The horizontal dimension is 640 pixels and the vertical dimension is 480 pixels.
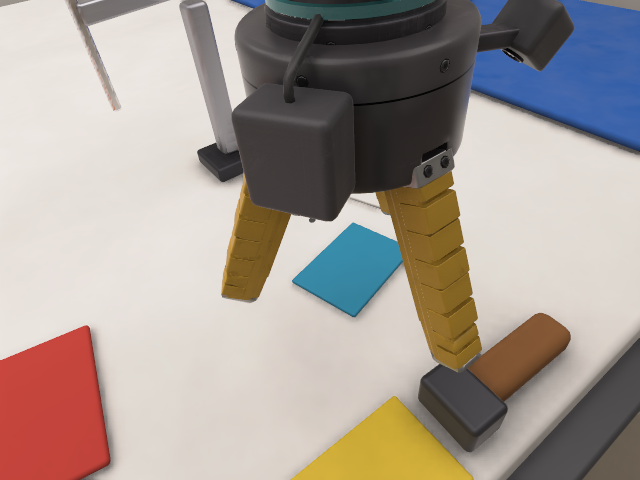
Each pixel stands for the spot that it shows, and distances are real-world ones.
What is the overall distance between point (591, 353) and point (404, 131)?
0.25m

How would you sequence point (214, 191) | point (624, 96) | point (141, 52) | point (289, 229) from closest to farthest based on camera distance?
point (289, 229) → point (214, 191) → point (624, 96) → point (141, 52)

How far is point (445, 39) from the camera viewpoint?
0.13 m

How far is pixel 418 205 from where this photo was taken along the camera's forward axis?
16.4 centimetres

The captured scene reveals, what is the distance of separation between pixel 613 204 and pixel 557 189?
0.05 m

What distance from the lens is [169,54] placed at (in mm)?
796

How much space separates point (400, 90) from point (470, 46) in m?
0.03

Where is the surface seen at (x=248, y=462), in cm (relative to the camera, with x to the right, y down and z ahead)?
(-4.3, 13.5, 26.3)

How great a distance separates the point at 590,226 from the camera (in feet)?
1.27

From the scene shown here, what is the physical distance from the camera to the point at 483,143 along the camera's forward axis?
0.50 metres

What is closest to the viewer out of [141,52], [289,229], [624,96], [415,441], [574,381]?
[415,441]

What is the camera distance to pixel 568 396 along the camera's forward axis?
278mm

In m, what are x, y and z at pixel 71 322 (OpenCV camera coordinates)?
(-0.203, 0.067, 0.353)

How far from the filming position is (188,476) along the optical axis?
26.0cm

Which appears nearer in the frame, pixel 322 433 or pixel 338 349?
pixel 322 433

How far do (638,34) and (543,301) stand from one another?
0.58 metres

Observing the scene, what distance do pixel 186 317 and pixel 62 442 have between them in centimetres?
11.3

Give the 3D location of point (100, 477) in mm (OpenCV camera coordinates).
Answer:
(-133, 144, 263)

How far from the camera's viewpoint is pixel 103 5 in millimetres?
333

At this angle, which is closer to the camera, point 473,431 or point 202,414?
point 473,431

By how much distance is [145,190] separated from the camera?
0.48 metres

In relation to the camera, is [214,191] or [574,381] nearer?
[574,381]

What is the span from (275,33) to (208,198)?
0.34 metres
